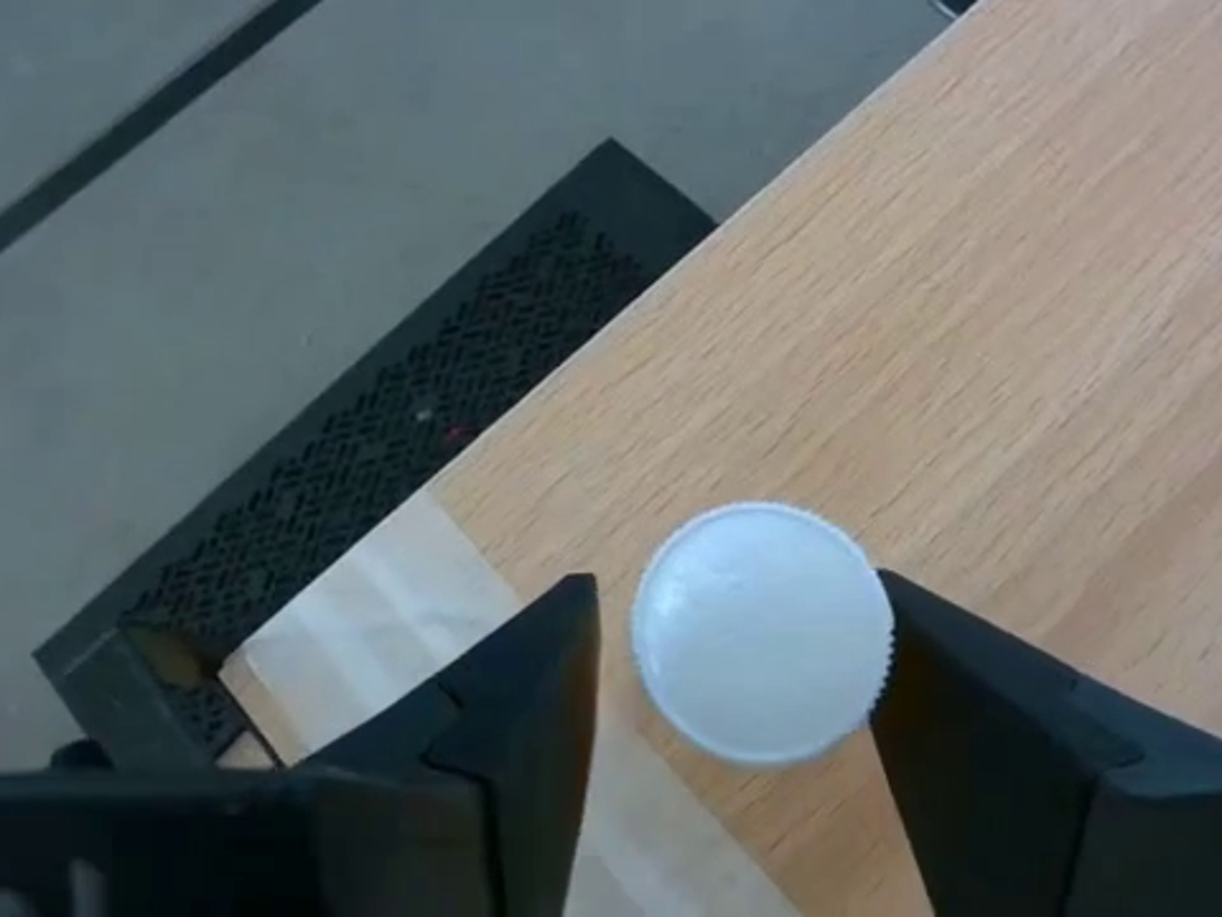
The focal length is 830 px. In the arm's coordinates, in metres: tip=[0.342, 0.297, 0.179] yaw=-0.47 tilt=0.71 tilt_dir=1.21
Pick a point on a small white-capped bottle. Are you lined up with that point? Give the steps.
Small white-capped bottle: pixel (762, 632)
Where the gripper would land, going straight down: (726, 610)
Gap right in the image ≈ 0.003 m
Gap up in the image ≈ -0.008 m
Image right, in the arm's axes = (cos(yaw), sin(yaw)) = (cos(-0.47), sin(-0.47)) = (0.892, -0.453)
Image up, in the arm's axes = (-sin(yaw), cos(yaw)) = (0.453, 0.892)
Move = gap right · image right + gap up · image up = 0.003 · (0.892, -0.453) + (-0.008) · (0.453, 0.892) = (-0.001, -0.008) m
Goal = tip + move = (0.342, 0.297) + (-0.001, -0.008) = (0.341, 0.289) m
Length of the move = √((-0.001)² + (-0.008)²) = 0.008 m
Lined up (within 0.02 m)? 0.008 < 0.02, so yes
